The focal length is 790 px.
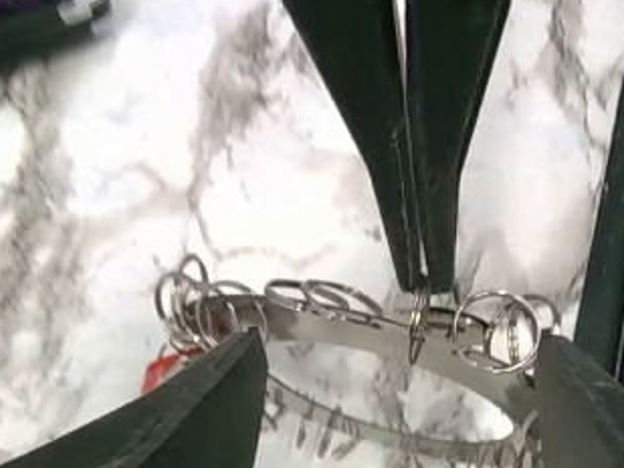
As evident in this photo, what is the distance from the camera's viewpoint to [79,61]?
427 mm

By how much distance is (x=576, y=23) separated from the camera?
0.462 m

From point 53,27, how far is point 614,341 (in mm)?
313

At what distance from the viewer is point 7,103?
1.357 feet

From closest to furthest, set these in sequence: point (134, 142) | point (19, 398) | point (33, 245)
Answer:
point (19, 398), point (33, 245), point (134, 142)

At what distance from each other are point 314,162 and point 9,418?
180 mm

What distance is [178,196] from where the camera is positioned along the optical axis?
1.295 feet

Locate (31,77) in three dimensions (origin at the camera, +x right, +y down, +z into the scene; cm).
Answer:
(-13.8, -7.8, 42.1)

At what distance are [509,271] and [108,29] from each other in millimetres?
245

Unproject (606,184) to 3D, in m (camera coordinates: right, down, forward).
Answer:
(0.160, -0.027, 0.412)

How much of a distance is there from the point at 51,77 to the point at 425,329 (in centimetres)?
28.7

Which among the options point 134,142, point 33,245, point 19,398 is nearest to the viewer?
point 19,398

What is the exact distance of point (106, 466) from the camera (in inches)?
3.46

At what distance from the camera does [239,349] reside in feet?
0.445

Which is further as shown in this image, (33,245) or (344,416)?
(33,245)

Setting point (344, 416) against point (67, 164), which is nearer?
point (344, 416)

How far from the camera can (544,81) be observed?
17.36 inches

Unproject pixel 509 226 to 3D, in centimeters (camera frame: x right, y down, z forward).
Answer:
(10.1, -0.4, 39.6)

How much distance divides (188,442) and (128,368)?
0.851ft

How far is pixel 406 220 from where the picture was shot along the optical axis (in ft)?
0.564

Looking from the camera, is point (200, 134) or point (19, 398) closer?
point (19, 398)

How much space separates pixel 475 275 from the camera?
1.256ft

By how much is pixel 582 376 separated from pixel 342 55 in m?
0.071
